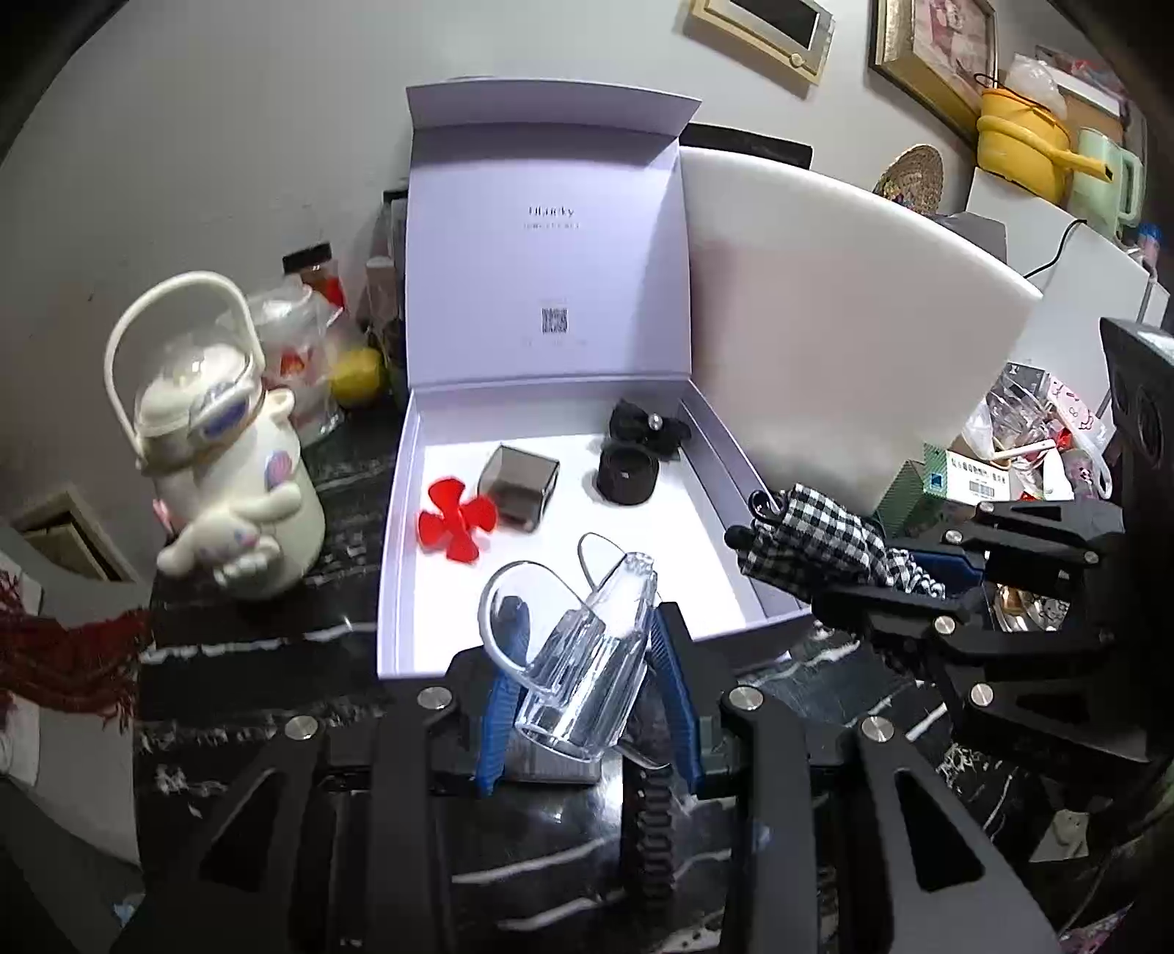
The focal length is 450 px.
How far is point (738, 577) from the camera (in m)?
0.286
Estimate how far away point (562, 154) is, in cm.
28.5
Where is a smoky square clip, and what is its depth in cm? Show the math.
Location: (519, 483)
Edges: (480, 476), (549, 499)
Size in the image = √((549 - 480)² + (499 - 476)²) = 73 px
Physical size ≈ 4.6 cm
Distance from the camera = focal length × physical size / size in the image = 450 × 4.6 / 73 = 28.4 cm
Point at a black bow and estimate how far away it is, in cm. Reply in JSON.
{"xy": [650, 430], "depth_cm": 34.3}
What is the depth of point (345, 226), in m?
0.394
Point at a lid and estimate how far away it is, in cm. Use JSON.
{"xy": [547, 243], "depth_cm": 30.4}
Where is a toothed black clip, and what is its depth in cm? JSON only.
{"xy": [650, 837], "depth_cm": 15.0}
